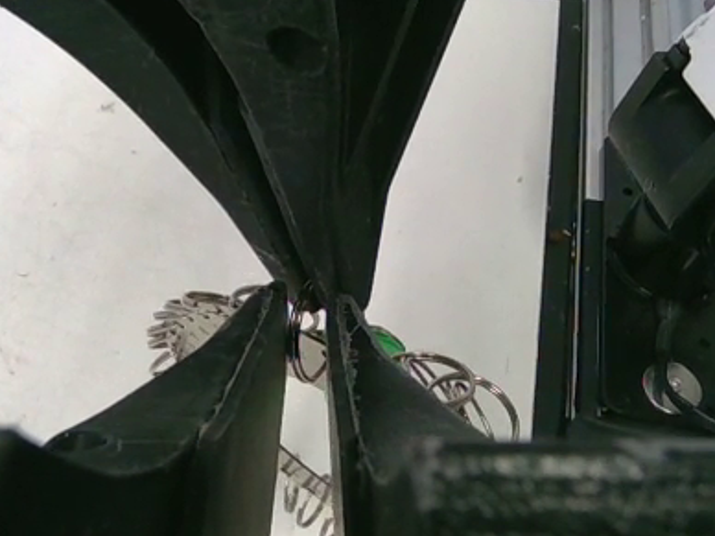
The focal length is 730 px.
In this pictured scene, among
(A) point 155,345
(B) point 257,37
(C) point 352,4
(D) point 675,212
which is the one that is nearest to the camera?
(B) point 257,37

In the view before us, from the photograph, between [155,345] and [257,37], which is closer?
[257,37]

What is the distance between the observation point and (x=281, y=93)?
0.349ft

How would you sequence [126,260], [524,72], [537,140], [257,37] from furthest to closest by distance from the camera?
1. [524,72]
2. [537,140]
3. [126,260]
4. [257,37]

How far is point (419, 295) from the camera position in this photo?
43.5 cm

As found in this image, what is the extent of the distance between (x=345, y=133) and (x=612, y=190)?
37.8 cm

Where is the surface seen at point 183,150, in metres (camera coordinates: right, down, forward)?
(-0.031, -0.021, 0.126)

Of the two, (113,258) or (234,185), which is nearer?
(234,185)

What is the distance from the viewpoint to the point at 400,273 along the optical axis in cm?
44.3

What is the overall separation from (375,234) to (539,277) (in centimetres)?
30.9

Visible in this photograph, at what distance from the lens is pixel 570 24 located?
1.877 ft

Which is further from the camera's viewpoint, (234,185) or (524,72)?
(524,72)

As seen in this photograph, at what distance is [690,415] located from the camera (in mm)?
384

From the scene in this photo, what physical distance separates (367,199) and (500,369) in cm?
28.5

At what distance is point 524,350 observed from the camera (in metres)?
0.42

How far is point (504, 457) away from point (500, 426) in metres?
0.37

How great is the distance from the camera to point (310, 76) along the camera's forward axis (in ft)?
0.33

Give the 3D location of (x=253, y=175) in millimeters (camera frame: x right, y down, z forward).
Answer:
(-19, -17, 129)

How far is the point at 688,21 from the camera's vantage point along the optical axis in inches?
22.36

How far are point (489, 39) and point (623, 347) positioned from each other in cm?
26.7

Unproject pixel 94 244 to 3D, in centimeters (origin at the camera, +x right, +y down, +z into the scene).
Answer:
(-16.7, -1.5, 45.4)

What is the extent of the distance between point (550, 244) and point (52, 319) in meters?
0.31

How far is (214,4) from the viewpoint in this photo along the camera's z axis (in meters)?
0.09
